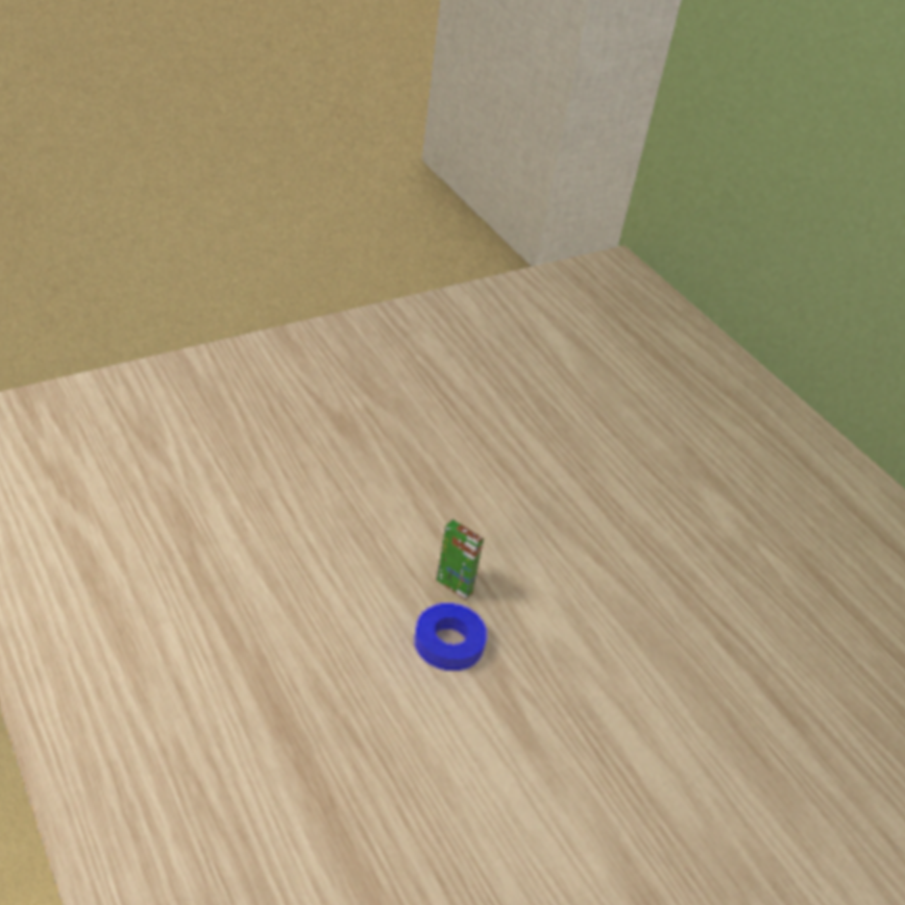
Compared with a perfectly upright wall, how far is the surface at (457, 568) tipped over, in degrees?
0

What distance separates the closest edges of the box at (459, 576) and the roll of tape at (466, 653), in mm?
22

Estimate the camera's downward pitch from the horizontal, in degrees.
42

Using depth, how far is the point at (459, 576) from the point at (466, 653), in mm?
87

